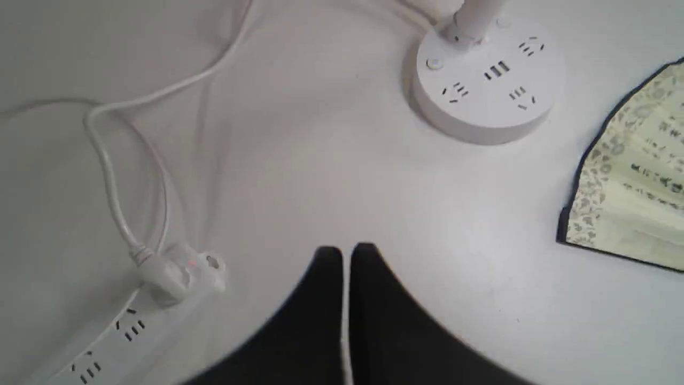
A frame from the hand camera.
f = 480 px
* **sensor-to-point at (530, 104) distance:** 0.460 m.
* **the point at (67, 146) observed depth:** 0.504 m.
* **the point at (218, 323) depth (from camera):** 0.418 m.
* **the point at (556, 30) camera distance:** 0.535 m.
* **depth diff the point at (50, 144) - the point at (493, 323):** 0.100 m.
